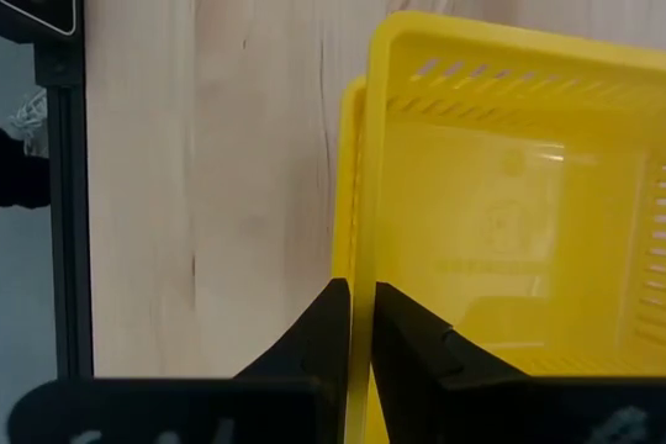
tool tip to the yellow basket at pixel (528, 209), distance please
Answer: 10.4 centimetres.
